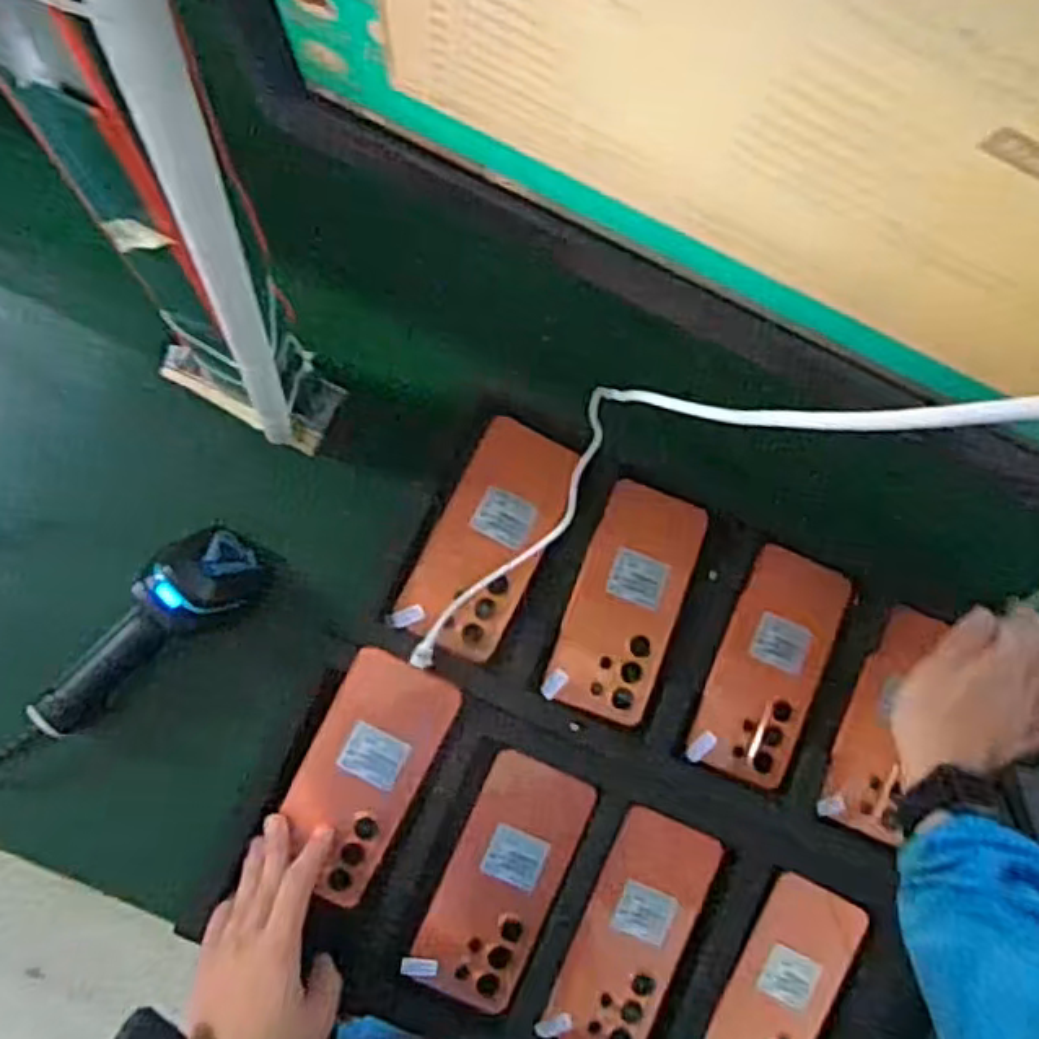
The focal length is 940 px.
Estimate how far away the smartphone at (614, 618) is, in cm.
69.8
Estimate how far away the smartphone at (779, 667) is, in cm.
71.1
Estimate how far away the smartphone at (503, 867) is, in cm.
66.7
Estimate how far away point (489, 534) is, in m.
0.684
